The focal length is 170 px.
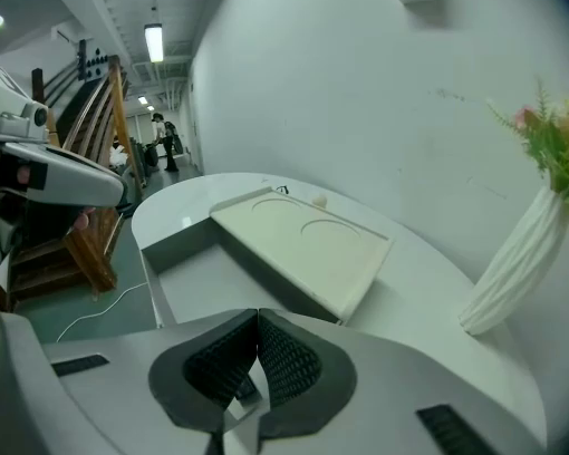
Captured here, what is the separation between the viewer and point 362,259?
185mm

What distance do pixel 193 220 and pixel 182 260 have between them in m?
0.15

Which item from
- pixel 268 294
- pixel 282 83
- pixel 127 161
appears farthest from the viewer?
pixel 127 161

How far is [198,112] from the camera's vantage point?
7.289 feet

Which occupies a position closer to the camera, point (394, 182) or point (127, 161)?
point (394, 182)

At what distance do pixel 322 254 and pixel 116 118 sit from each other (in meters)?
3.22

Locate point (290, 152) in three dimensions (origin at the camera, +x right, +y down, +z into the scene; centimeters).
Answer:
(3.2, -32.1, 69.2)

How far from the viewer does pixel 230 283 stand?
0.731 feet

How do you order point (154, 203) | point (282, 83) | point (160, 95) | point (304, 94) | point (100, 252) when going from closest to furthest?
point (154, 203)
point (304, 94)
point (282, 83)
point (100, 252)
point (160, 95)

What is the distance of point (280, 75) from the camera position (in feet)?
1.91

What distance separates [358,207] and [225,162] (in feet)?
4.65

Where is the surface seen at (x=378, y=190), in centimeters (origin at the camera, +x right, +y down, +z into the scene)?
(25.3, -9.8, 42.8)

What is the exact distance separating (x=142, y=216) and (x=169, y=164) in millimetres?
3902

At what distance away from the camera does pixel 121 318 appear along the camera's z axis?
717 mm

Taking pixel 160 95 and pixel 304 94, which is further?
pixel 160 95

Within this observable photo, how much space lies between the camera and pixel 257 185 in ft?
1.85

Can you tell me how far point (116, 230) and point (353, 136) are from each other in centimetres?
230.0

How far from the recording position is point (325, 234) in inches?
8.74

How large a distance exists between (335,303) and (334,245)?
82 mm

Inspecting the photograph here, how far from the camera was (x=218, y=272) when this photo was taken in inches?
9.34

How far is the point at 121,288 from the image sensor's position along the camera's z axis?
35.34 inches

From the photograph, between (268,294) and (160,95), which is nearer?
(268,294)

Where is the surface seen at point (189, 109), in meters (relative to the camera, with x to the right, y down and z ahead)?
(-2.058, -2.691, 2.959)
